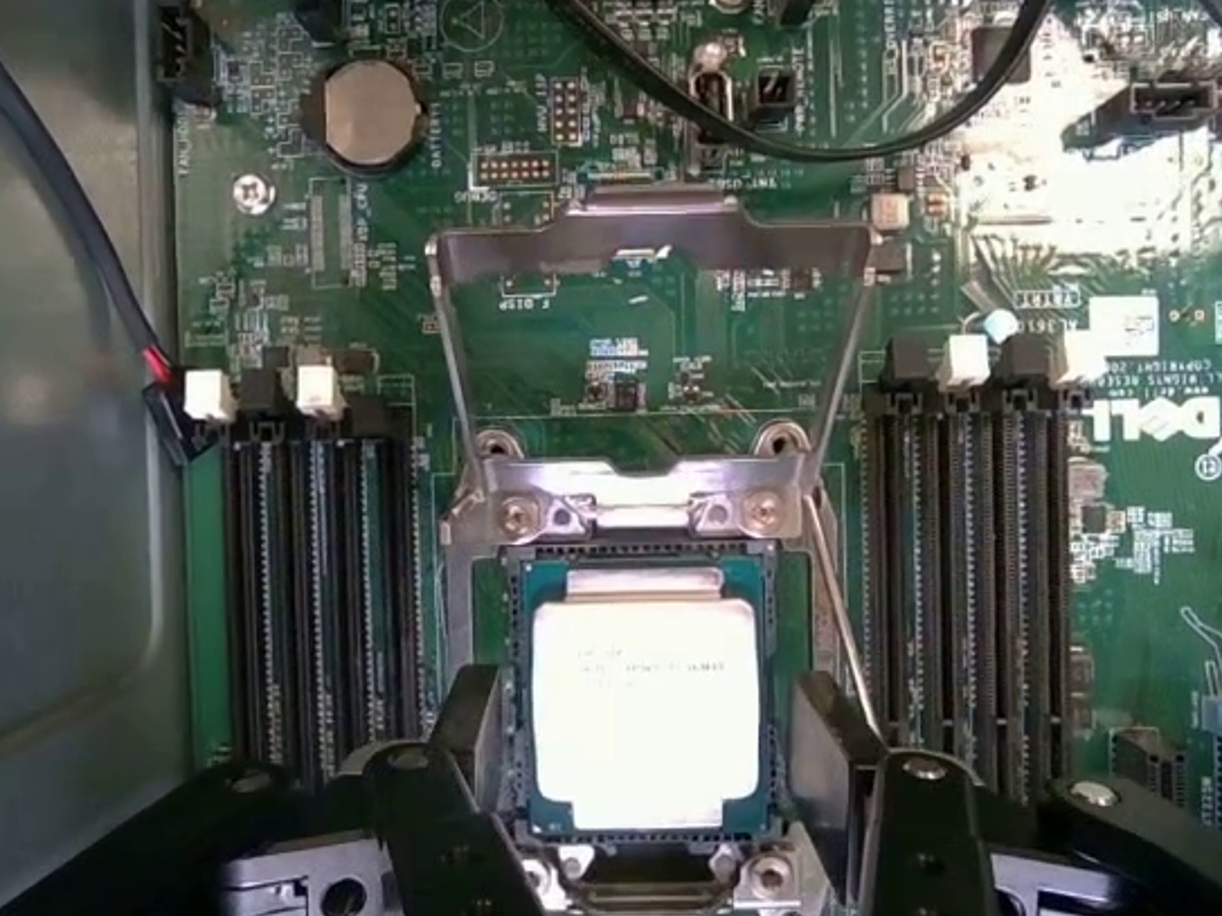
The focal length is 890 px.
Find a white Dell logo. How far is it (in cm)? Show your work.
Location: (1160, 419)
Endpoints: (1095, 421), (1221, 416)
Apparent size = sqrt((1221 - 1095)^2 + (421 - 416)^2) = 126 px
True size: about 2.4 cm
Depth = focal length * true size / apparent size = 890 * 2.4 / 126 = 17.0 cm
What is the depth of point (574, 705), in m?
0.169
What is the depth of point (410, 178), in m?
0.176
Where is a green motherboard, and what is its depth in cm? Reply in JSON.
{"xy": [1056, 217], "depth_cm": 17.2}
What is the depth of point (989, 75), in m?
0.162
